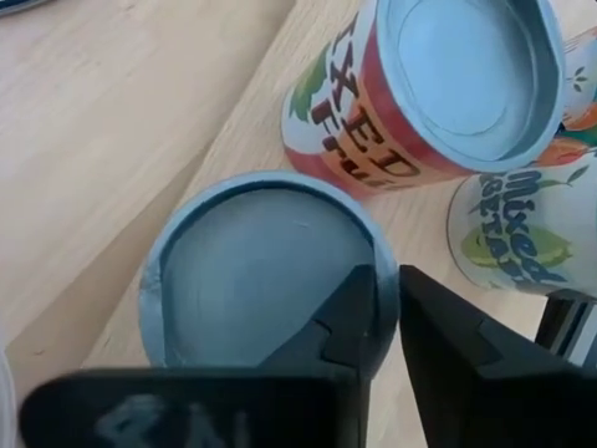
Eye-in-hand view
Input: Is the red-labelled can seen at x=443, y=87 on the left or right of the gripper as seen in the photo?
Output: right
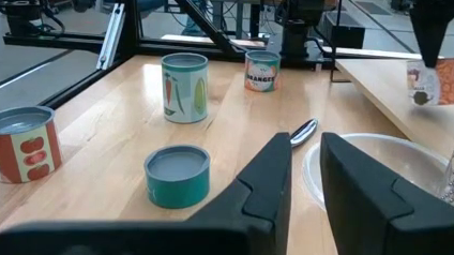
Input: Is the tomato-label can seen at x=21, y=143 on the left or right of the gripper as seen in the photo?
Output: left
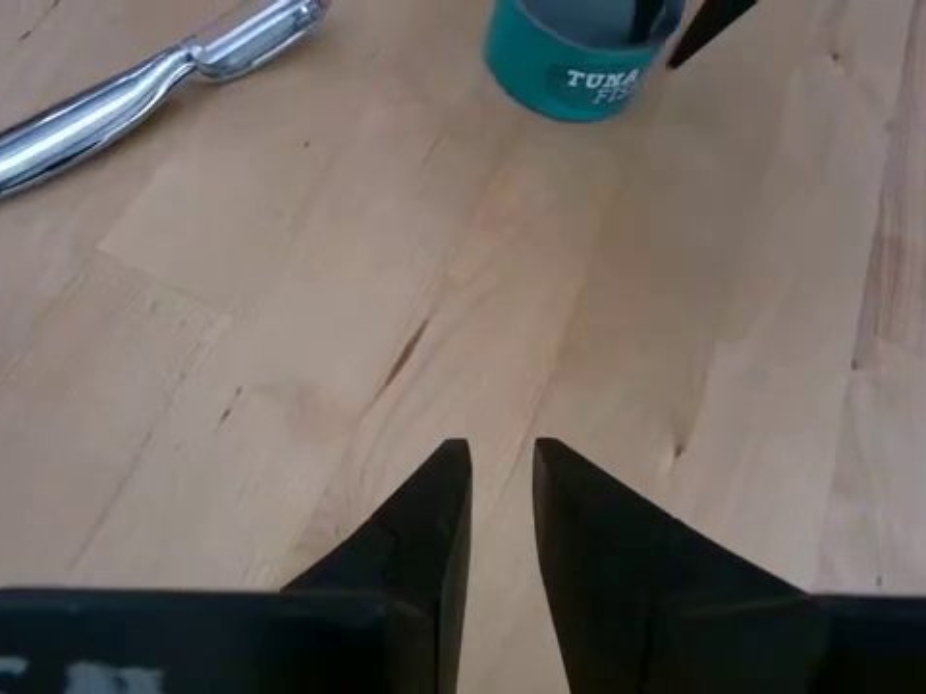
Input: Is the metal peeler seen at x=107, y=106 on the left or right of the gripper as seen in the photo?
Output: left
